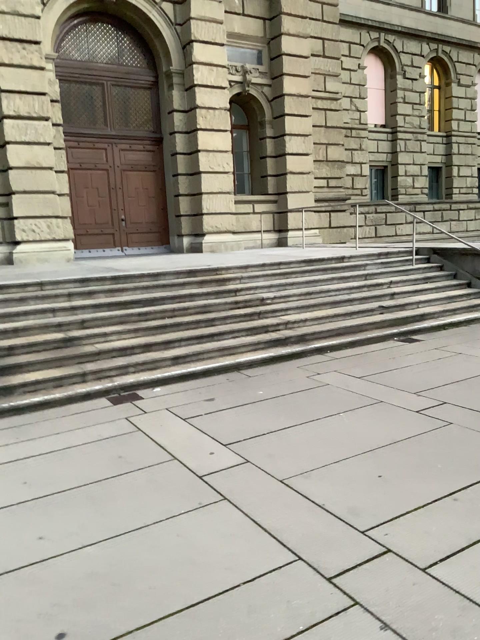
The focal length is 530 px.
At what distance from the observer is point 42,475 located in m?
3.74

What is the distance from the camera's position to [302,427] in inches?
173

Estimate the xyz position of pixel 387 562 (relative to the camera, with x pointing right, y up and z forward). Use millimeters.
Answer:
(710, -1193, 2537)

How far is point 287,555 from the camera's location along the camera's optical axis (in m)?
2.63

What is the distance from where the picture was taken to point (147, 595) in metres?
2.40

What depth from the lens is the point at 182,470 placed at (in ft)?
12.1

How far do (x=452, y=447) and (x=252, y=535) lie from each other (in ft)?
5.91

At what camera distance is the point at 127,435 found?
175 inches

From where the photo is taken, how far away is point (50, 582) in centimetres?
254

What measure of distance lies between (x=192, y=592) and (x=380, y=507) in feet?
3.99

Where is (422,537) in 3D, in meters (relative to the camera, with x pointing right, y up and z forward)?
(0.94, -1.15, 2.73)

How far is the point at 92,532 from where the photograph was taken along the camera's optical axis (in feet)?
9.66

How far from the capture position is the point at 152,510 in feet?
10.3

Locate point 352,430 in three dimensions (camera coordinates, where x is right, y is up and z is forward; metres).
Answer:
(0.91, -0.94, 4.27)

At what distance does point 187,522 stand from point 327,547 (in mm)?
800
